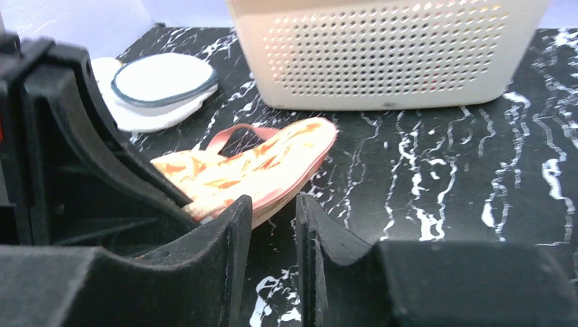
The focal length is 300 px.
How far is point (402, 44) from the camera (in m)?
0.319
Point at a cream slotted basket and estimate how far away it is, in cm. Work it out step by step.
Pixel: (343, 54)
Edges: (245, 55), (523, 55)
Size in the image = 523 - 245 = 278 px
Real size ≈ 32.1 cm
Distance from the camera = focal length × real size / size in the image = 300 × 32.1 / 278 = 34.6 cm
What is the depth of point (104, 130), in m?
0.142
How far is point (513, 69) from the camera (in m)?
0.338
